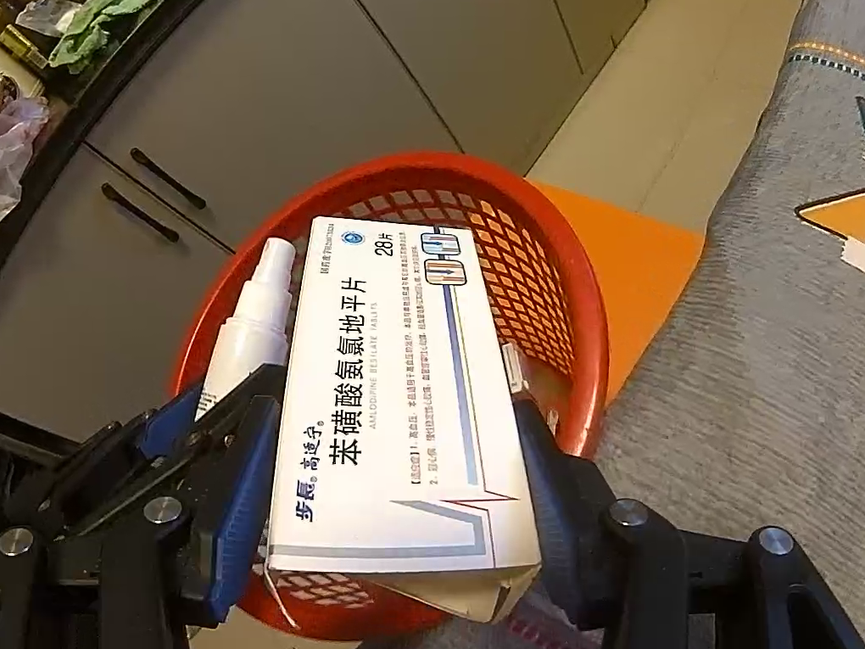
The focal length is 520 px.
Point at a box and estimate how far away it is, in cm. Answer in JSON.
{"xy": [400, 474], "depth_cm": 9.7}
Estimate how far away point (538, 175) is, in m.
1.103
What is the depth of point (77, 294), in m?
0.592
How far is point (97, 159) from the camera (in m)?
0.543
